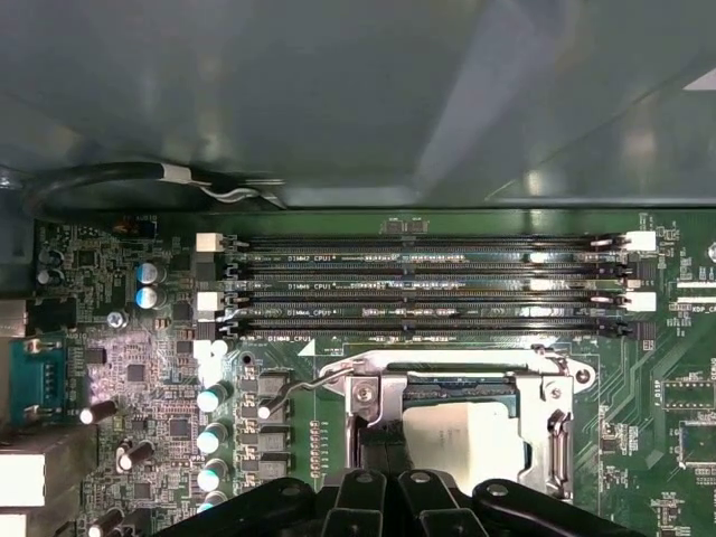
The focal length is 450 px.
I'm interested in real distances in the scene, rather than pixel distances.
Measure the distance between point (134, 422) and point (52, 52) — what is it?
143mm

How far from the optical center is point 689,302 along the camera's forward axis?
16.6 cm

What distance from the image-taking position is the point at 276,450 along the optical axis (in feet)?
0.527

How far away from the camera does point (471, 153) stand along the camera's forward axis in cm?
10.4

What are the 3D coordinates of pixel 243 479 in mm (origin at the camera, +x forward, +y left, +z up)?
(167, 43, -78)

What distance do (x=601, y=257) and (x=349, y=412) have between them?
10.8cm

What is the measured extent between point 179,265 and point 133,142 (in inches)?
2.91

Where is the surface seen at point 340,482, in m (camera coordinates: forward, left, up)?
(0.108, 0.004, -0.051)

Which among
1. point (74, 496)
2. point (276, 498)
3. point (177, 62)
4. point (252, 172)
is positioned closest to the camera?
point (177, 62)

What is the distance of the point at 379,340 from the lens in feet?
0.545

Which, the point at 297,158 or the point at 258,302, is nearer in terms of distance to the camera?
the point at 297,158

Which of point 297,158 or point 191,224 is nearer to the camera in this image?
point 297,158

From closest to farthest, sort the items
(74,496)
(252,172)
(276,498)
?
1. (276,498)
2. (252,172)
3. (74,496)

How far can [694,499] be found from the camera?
0.165m

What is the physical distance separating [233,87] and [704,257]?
7.07 inches

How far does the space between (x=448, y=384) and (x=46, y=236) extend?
0.533ft

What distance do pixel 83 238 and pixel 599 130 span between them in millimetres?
174

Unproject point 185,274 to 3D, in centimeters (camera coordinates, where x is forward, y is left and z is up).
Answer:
(16.8, 6.5, -0.1)

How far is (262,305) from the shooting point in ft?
0.543

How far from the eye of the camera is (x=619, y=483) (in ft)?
0.543

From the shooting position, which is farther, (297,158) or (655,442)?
(655,442)

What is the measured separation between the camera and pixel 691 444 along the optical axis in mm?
165

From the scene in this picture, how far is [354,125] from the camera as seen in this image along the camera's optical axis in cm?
8.9
